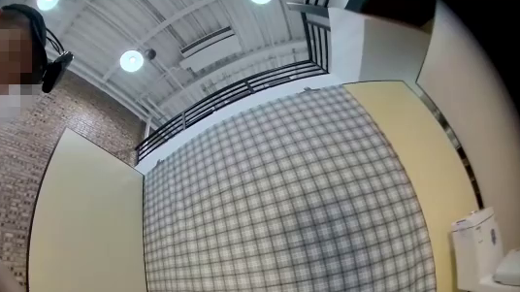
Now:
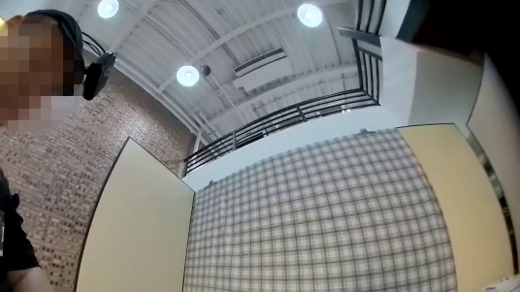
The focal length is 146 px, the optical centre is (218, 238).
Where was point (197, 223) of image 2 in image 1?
[149, 206]
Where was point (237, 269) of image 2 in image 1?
[195, 249]
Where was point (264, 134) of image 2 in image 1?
[213, 110]
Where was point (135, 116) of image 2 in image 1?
[79, 110]
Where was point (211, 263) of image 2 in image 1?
[167, 245]
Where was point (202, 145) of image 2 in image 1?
[152, 130]
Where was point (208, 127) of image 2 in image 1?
[157, 112]
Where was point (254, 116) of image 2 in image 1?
[204, 95]
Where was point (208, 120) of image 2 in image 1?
[156, 105]
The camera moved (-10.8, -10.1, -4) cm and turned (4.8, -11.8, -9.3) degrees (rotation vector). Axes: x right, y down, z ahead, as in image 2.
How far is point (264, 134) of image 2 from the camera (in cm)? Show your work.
Same point in image 1: (213, 110)
Lens distortion: too large to triangulate
Depth by eye ≈ 224.8 cm
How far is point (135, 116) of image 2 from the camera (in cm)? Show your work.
Same point in image 1: (79, 110)
Lens distortion: too large to triangulate
Depth by eye ≈ 239.3 cm
